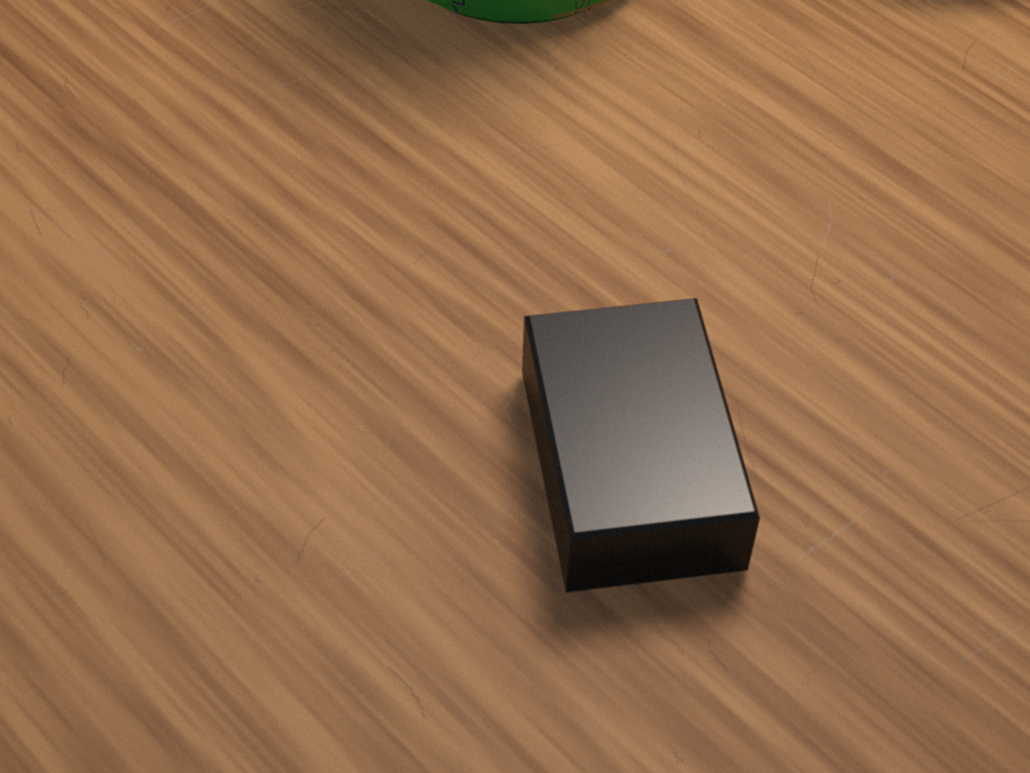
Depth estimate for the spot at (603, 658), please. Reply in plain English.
About 35.4 cm.
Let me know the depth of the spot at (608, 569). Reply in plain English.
That's 35.7 cm.
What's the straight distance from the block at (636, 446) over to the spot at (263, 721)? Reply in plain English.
Around 9.3 cm.
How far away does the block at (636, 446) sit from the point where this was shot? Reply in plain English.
Somewhere near 35.9 cm.
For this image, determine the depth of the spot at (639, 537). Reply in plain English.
Roughly 34.9 cm from the viewpoint.
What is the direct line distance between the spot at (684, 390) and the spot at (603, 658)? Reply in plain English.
The distance is about 5.9 cm.
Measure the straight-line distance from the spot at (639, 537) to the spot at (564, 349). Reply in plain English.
Roughly 4.8 cm in a straight line.
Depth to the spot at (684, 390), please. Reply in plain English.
36.9 cm from the camera.
